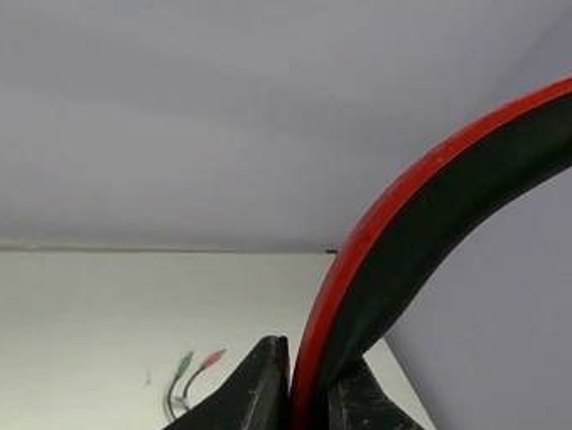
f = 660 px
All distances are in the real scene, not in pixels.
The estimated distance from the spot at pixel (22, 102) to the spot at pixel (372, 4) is 379 mm.
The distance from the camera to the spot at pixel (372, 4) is 750 mm.
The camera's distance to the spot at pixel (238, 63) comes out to 735 mm.
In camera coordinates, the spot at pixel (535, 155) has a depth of 122 mm.
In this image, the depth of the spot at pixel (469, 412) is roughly 978 mm.
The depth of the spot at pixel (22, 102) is 656 mm.
